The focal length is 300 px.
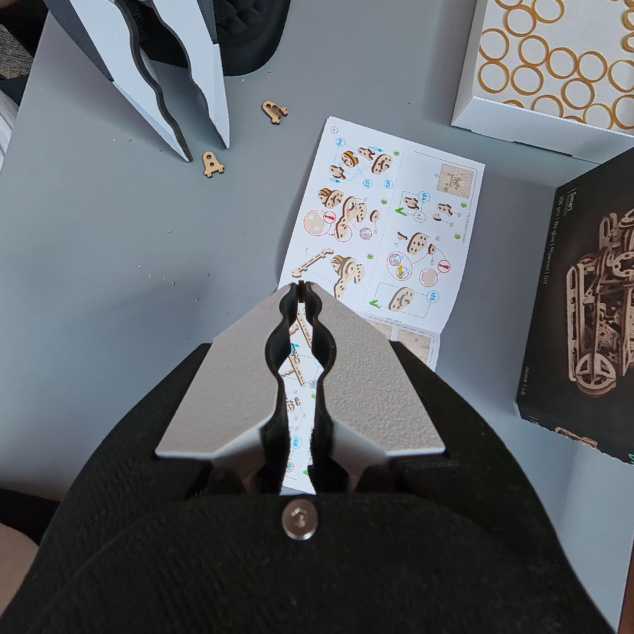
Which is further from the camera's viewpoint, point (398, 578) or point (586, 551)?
point (586, 551)

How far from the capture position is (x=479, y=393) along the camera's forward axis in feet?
0.84

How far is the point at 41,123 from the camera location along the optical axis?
0.766 feet

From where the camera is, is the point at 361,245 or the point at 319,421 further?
the point at 361,245

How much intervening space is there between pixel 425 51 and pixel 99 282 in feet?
1.12

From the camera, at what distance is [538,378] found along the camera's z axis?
0.24 m

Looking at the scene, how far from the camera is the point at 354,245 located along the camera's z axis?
0.788ft

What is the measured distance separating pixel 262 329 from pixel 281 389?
0.092 ft

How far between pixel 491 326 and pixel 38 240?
38.1cm

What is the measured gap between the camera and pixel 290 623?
40 mm

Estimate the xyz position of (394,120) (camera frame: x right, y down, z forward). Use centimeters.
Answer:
(6.6, -16.9, 25.7)

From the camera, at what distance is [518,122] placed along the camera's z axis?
0.24m

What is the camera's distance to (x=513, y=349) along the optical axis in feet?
0.85

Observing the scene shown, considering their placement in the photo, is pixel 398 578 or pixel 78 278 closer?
pixel 398 578

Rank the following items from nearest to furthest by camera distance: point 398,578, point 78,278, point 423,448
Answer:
point 398,578, point 423,448, point 78,278

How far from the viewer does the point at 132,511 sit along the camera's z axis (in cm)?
5.4

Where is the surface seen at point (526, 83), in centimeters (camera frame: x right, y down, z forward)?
(18.2, -20.5, 26.5)

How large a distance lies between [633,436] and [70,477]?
37.4 cm

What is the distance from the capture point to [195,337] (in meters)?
0.24

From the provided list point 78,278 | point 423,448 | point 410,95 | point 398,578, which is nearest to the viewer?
point 398,578

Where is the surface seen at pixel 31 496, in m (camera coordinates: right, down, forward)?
(-0.223, 0.140, 0.225)

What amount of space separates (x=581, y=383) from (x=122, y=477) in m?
0.26

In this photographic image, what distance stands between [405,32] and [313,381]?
1.023 ft
